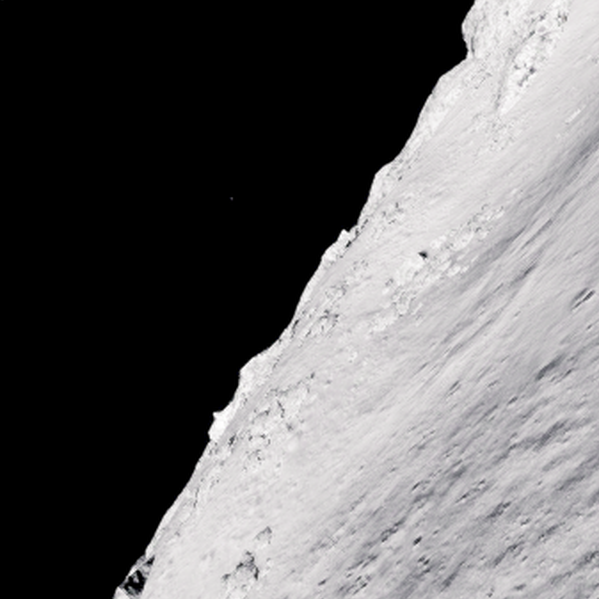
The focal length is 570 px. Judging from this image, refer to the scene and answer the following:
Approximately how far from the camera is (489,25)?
203 feet

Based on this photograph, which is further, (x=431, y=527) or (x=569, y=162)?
(x=569, y=162)

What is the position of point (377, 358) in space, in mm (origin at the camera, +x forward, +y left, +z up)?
(32888, -4712, -3495)

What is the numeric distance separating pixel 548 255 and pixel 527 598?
15113 mm

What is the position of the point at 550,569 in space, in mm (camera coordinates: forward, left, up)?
(9564, -4433, -4757)

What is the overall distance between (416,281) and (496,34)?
3851cm

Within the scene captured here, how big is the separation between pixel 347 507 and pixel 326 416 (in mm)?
9596

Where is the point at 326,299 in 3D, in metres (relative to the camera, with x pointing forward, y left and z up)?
(48.47, -2.50, -0.11)

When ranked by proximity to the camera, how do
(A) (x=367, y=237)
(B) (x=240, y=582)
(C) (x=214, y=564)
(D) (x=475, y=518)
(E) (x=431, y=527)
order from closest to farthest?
(D) (x=475, y=518) → (E) (x=431, y=527) → (B) (x=240, y=582) → (C) (x=214, y=564) → (A) (x=367, y=237)

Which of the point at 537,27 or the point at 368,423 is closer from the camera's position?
the point at 368,423

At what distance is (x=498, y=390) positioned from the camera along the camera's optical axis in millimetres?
17174

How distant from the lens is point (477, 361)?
2090 centimetres

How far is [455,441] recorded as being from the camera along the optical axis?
17619 millimetres

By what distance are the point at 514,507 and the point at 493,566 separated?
144 cm

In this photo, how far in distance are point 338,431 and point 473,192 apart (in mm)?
20451

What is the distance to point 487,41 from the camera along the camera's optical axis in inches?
2410

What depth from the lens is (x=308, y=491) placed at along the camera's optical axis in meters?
29.1

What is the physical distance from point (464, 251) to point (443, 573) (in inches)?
930

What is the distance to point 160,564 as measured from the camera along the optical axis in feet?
145

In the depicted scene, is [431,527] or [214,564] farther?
[214,564]

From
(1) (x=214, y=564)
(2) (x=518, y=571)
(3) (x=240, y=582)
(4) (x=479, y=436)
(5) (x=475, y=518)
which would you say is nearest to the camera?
(2) (x=518, y=571)

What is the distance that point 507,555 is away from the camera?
1102 cm

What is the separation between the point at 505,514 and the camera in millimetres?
12161
